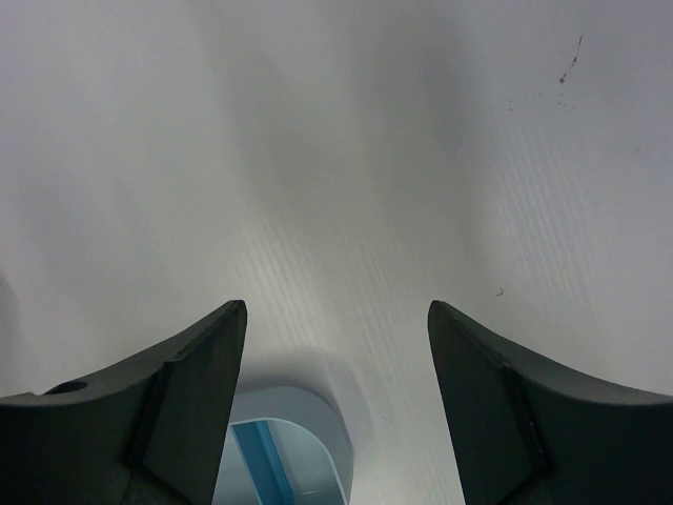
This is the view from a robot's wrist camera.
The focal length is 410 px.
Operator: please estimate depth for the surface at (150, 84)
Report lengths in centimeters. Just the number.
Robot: 24.5
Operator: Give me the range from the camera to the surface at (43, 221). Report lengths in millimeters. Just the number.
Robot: 280
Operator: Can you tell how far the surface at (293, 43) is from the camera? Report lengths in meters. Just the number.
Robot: 0.227
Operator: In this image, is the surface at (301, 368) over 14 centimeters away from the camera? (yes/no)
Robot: yes
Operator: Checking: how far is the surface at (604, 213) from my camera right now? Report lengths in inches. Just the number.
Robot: 8.8
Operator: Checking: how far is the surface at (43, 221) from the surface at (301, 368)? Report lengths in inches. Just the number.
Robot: 8.0
